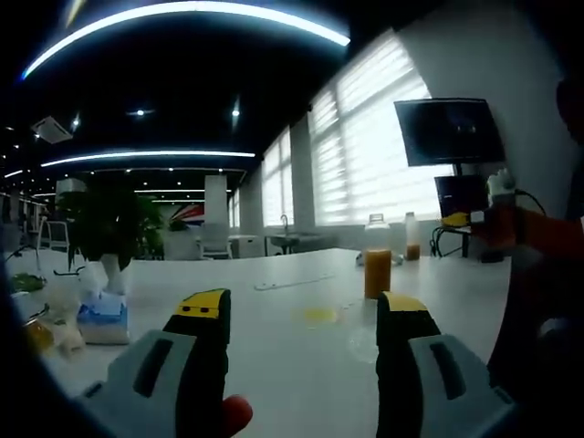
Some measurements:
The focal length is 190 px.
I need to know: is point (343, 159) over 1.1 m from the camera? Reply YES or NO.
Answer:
YES
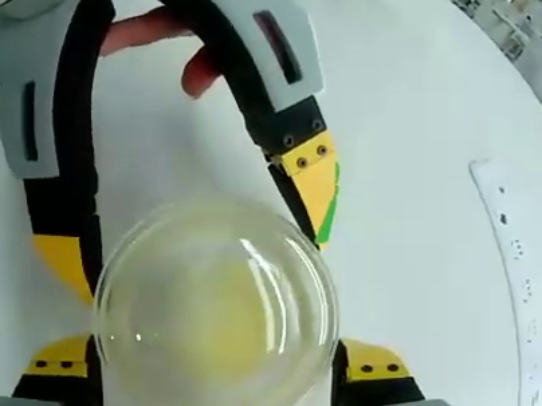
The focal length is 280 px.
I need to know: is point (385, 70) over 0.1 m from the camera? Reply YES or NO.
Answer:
YES
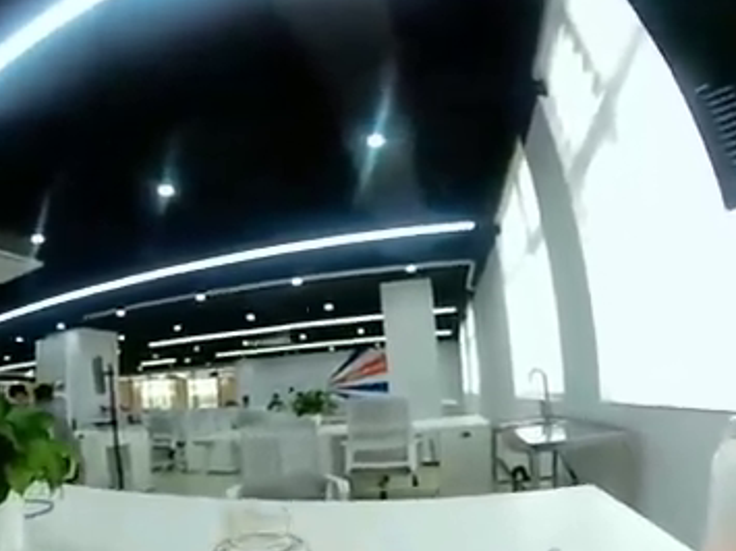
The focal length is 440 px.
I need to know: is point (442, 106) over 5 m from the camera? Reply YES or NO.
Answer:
NO
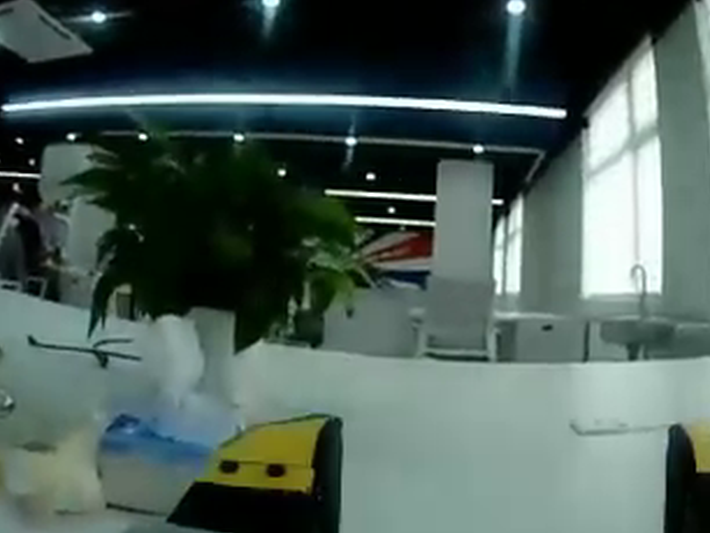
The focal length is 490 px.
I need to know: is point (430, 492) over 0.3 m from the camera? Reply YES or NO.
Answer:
YES
